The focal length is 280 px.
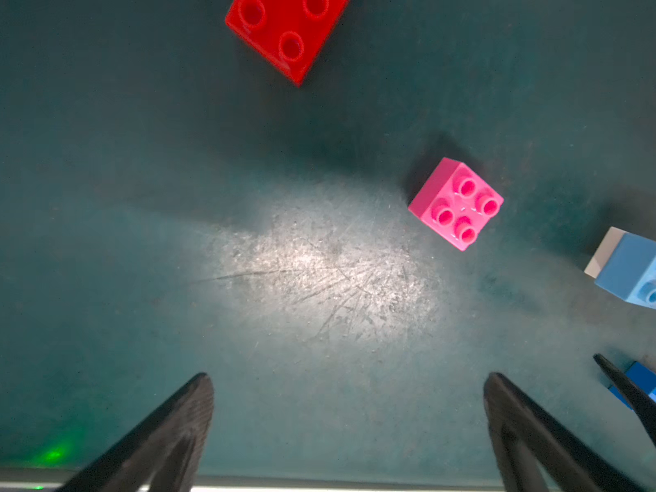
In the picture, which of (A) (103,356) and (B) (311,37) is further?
(A) (103,356)

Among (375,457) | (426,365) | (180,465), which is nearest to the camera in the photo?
(180,465)

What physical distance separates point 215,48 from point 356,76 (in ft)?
0.197

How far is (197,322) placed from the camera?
163 millimetres

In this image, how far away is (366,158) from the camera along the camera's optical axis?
0.446 feet

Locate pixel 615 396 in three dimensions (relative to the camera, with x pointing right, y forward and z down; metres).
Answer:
(0.239, 0.213, 0.117)

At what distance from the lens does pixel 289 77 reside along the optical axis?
0.115m

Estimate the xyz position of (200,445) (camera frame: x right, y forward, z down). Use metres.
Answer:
(-0.041, 0.095, 0.061)

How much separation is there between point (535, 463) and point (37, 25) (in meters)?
0.221

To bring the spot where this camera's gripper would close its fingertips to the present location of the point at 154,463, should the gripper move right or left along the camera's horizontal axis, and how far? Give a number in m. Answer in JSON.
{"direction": "left", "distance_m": 0.051}

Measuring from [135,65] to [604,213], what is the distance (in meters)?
0.254

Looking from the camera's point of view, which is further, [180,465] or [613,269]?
[613,269]

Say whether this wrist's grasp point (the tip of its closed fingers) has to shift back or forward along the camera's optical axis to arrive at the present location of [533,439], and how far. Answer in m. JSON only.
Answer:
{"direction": "back", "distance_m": 0.027}

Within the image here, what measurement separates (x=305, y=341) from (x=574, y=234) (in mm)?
176

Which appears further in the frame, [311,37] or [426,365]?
[426,365]

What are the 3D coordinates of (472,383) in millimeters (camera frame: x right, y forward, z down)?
(106, 196, 94)

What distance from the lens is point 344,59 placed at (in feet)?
0.395

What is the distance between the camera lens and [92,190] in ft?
0.443

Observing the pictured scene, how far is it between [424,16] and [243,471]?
28.6cm

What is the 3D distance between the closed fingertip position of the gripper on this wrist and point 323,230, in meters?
0.078

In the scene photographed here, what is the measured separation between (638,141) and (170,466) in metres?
0.254

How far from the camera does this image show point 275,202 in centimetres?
14.2

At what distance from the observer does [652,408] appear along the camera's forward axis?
133 mm

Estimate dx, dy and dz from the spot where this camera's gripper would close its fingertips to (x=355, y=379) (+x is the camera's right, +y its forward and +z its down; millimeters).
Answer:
(12, 91, 35)

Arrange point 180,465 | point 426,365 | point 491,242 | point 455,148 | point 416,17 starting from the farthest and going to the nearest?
point 426,365
point 491,242
point 455,148
point 416,17
point 180,465

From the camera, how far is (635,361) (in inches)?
7.88

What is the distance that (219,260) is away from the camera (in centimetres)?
15.1
